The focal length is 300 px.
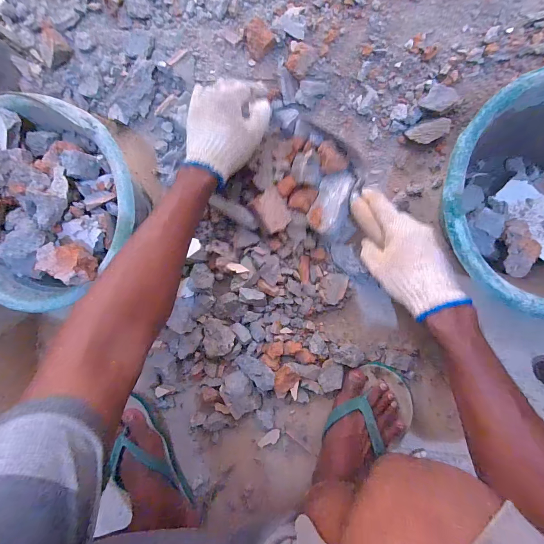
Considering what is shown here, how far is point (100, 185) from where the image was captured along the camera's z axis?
1.260ft

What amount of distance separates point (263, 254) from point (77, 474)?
0.342 m

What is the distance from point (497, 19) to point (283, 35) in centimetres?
29.7

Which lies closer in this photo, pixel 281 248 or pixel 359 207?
pixel 359 207

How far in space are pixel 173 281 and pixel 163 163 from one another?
0.265 meters

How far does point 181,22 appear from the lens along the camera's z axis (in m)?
0.487

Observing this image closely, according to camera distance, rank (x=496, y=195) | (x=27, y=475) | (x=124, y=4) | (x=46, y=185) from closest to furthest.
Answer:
1. (x=27, y=475)
2. (x=46, y=185)
3. (x=496, y=195)
4. (x=124, y=4)

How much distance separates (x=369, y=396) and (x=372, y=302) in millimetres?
150

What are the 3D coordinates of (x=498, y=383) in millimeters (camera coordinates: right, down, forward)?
(236, 116, 316)

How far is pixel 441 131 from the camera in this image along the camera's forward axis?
0.435 meters

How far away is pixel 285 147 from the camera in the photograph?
0.468 meters

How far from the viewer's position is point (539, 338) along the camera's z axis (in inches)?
18.23

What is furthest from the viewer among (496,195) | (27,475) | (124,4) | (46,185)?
(124,4)

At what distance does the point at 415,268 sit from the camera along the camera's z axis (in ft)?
1.166

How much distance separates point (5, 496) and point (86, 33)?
638 millimetres

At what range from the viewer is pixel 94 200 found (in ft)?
1.230

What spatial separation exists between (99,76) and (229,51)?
0.225 meters

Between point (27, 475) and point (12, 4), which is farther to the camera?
point (12, 4)

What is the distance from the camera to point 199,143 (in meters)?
0.398

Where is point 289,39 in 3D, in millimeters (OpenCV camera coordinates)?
(26, -353, 460)

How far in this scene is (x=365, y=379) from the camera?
48.9 centimetres

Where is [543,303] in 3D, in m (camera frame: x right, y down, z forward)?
(0.288, 0.033, 0.322)

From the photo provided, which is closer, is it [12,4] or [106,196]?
[106,196]
